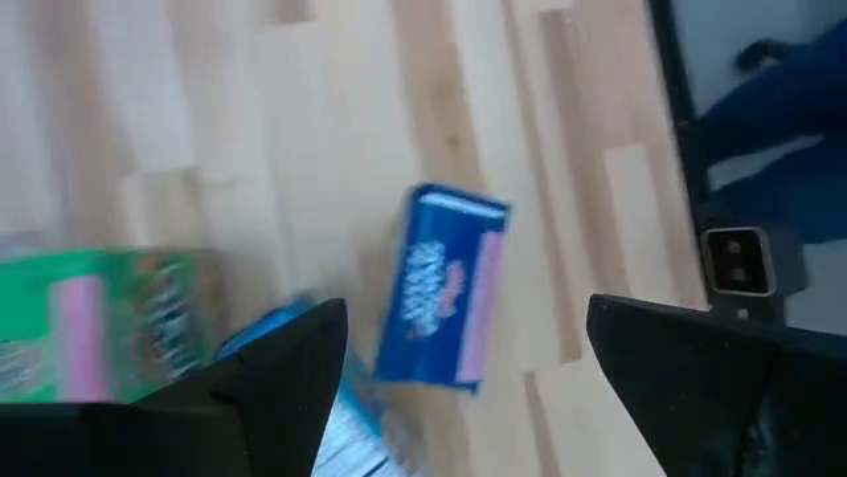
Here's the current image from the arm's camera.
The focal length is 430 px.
At what distance from the camera does the blue cereal box located at (x=444, y=290) appear (centimetres)? 15.7 cm
How far does the blue cereal box located at (x=444, y=290) sit to either side of the jaws (centimetres)? 0.4 cm left
